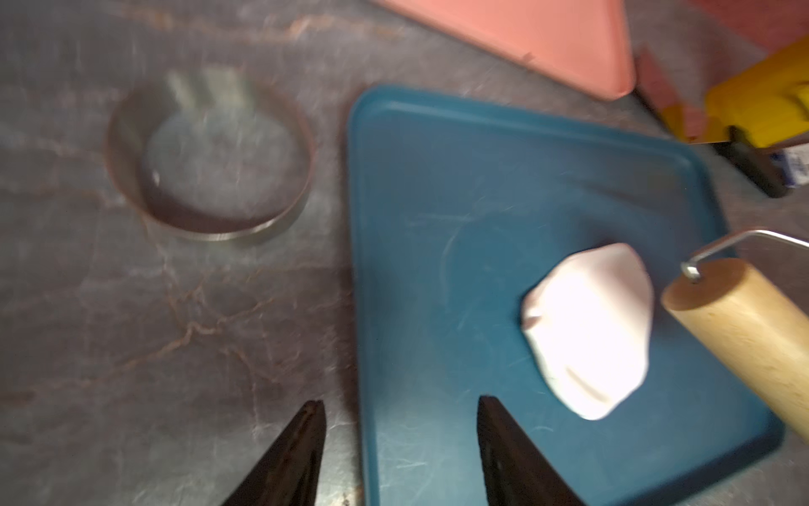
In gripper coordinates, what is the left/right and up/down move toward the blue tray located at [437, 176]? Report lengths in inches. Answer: 1.0 inches to the right / 1.7 inches up
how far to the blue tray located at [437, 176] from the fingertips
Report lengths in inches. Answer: about 5.5 inches
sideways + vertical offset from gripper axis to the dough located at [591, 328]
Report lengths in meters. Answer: 0.134 meters to the right / 0.048 meters down
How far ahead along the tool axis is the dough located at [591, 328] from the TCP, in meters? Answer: about 0.093 meters
